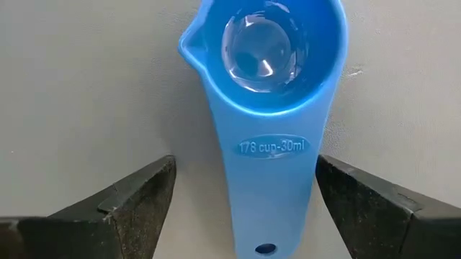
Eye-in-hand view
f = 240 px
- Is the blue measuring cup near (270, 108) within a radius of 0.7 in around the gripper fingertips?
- No
